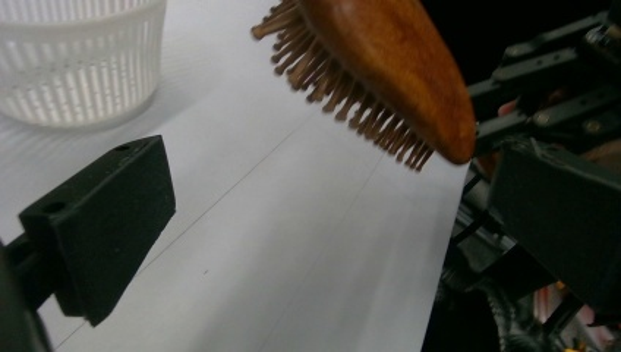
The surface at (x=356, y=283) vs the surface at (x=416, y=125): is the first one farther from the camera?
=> Yes
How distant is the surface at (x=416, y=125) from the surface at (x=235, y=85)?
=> About 26.4 cm
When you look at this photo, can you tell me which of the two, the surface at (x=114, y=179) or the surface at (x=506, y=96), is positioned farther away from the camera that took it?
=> The surface at (x=506, y=96)
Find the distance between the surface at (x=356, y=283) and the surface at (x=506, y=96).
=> About 17.5 cm
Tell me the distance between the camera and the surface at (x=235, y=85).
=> About 33.6 cm
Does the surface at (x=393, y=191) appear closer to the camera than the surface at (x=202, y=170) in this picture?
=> No
